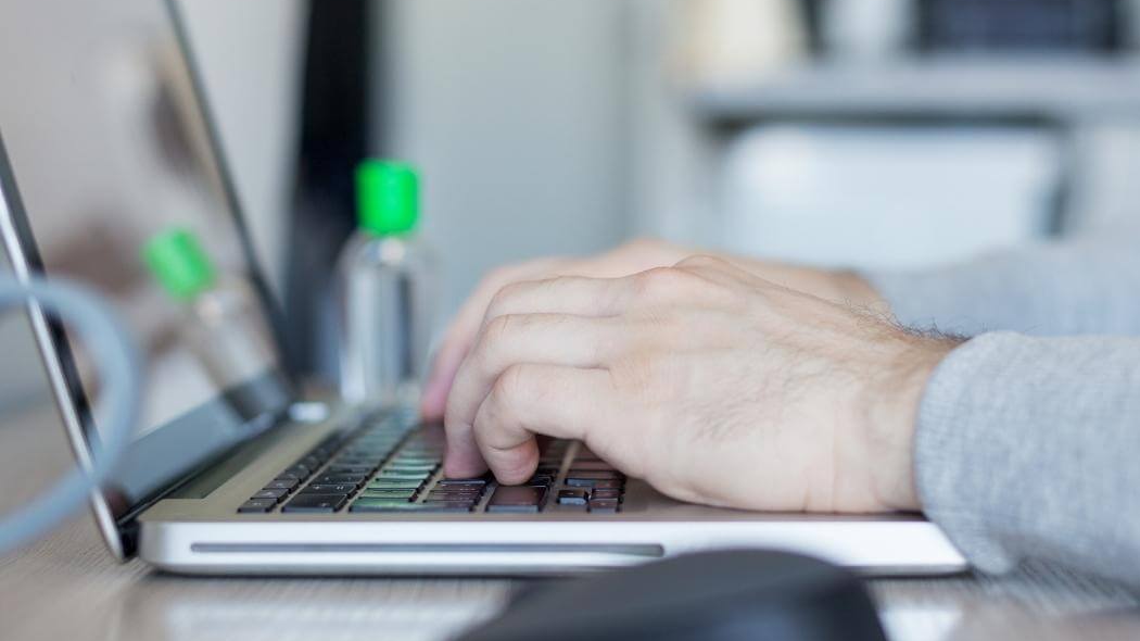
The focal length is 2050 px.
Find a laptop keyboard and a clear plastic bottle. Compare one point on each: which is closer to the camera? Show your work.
Laptop keyboard: pixel (418, 480), depth ≈ 62.1 cm
Clear plastic bottle: pixel (385, 288), depth ≈ 99.2 cm
Compare the depths: 62.1 < 99.2
Answer: laptop keyboard
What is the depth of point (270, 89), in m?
1.428
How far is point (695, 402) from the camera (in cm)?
58.8
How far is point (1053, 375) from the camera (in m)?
0.566
